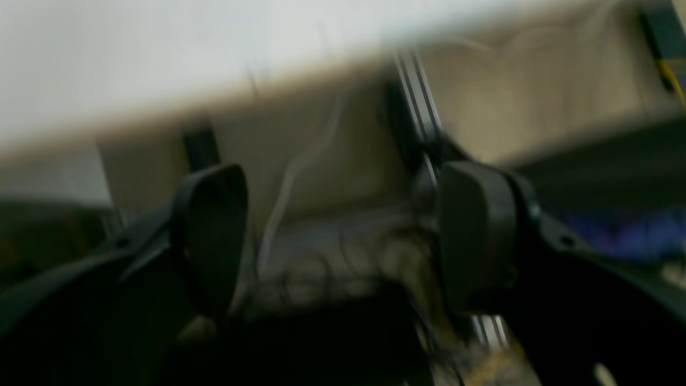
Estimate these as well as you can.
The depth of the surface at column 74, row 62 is 18.6 centimeters.
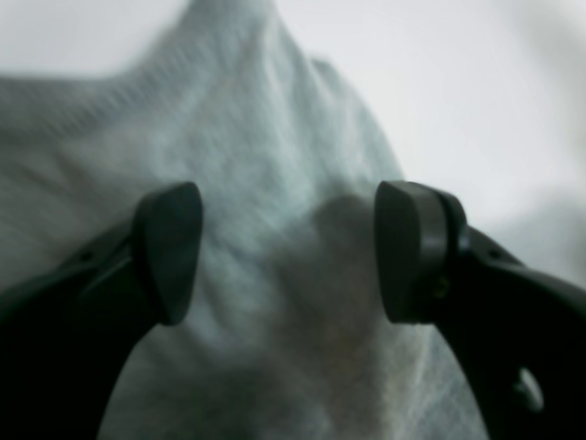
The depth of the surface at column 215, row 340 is 14.3 centimeters.
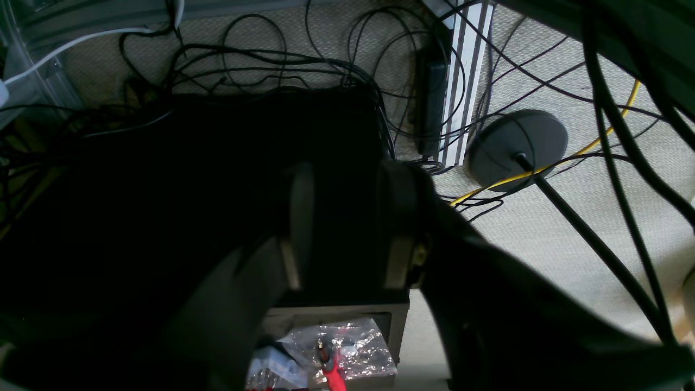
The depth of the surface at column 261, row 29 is 58.5 centimeters.
